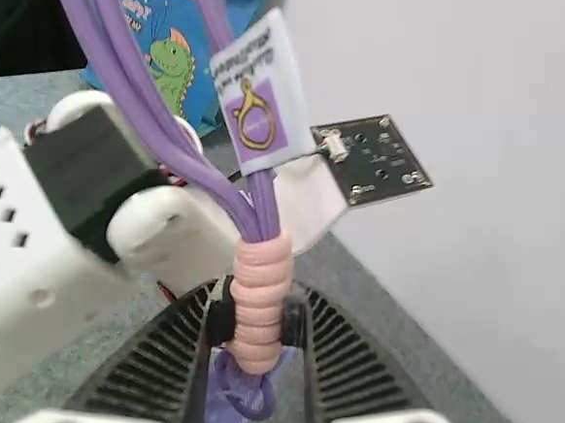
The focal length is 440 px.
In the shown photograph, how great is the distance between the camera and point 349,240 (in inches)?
21.84

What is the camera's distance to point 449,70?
1.298ft

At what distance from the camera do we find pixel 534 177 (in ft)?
1.240

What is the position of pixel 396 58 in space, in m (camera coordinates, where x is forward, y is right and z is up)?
(0.428, 0.110, 0.148)

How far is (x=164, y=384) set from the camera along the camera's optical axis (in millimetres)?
88

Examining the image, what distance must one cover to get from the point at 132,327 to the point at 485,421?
0.358m

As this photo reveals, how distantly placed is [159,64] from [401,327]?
40.4 centimetres

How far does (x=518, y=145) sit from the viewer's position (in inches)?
14.83

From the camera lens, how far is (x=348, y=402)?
3.33 inches

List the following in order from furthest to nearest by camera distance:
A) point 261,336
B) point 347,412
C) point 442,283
point 442,283 → point 261,336 → point 347,412

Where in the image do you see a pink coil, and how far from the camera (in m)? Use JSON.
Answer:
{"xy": [258, 285], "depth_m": 0.120}

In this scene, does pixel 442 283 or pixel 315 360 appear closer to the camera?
pixel 315 360

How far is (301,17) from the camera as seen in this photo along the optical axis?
0.478 m

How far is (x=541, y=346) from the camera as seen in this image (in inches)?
17.18

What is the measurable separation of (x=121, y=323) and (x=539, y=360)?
0.402 metres

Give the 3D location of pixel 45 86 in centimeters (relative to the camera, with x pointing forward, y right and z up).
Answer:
(53.0, -28.7, 15.1)

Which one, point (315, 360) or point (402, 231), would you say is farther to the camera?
point (402, 231)

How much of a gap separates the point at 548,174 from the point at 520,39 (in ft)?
0.365
